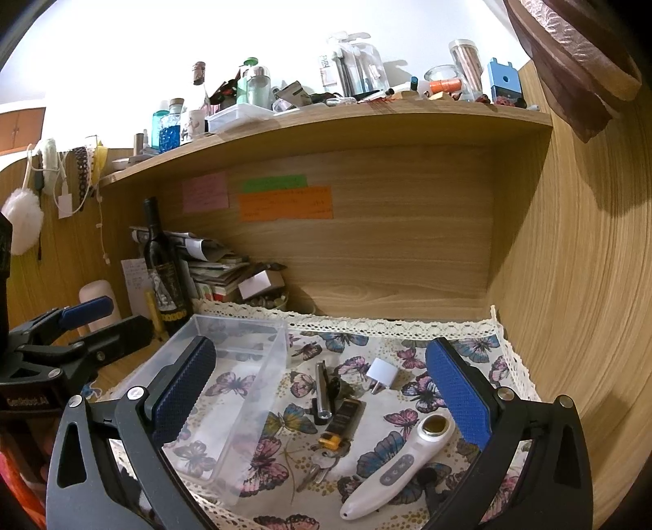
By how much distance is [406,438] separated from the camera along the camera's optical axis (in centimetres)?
22.6

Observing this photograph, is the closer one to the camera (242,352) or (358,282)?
(242,352)

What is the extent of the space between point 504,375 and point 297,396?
0.303 metres

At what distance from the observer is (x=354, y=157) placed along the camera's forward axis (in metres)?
0.432

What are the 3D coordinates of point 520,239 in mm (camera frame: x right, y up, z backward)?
(296, 45, -283)

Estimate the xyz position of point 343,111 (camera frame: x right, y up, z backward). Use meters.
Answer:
(0.024, 0.163, -0.223)

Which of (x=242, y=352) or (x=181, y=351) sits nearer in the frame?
(x=181, y=351)

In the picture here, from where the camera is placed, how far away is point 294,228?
0.512m

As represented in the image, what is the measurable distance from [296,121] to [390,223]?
0.278 metres

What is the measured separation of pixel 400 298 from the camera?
0.493m

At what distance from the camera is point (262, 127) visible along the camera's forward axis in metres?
0.250

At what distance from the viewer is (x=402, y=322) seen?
423 mm

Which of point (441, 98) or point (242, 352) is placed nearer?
point (441, 98)

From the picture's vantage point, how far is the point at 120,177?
0.341 m

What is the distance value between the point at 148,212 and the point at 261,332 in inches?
12.34

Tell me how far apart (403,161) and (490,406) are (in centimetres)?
43.8

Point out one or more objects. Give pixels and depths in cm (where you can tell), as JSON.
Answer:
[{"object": "butterfly cloth", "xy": [468, 350], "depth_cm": 34.8}, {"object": "white plug adapter", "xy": [381, 373], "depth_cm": 30.1}, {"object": "dark wine bottle", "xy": [165, 269], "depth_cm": 41.0}, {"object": "wood wall", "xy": [591, 285]}, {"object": "empty clear plastic bin", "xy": [244, 346]}, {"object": "silver metal tube", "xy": [322, 387], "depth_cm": 30.4}]

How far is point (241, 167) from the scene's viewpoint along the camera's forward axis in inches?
19.64
